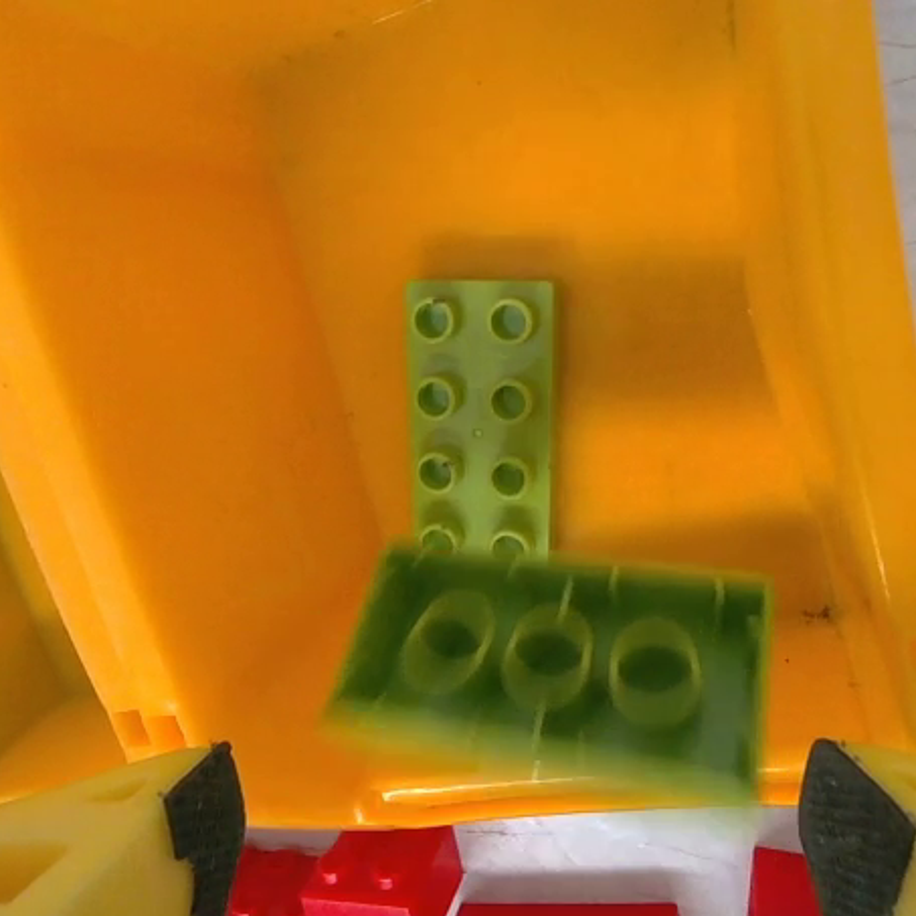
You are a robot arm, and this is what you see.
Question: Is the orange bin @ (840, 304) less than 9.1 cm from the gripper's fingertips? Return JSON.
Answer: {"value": true}

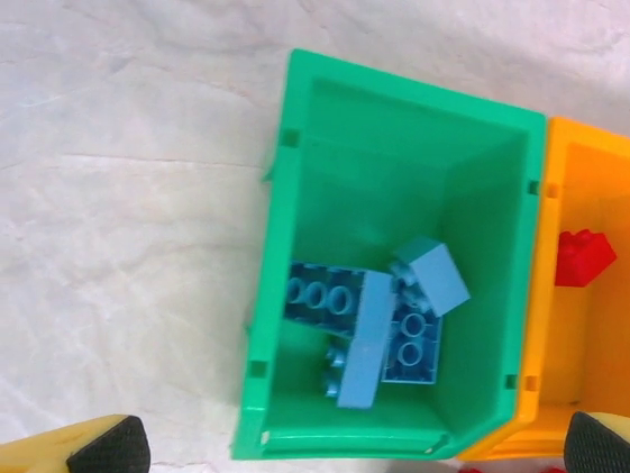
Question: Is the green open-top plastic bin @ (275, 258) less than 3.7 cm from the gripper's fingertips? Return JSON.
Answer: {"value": false}

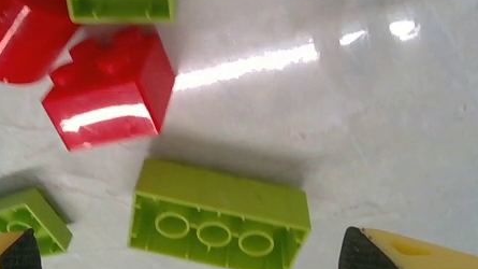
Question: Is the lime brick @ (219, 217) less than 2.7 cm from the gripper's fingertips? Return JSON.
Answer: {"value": false}

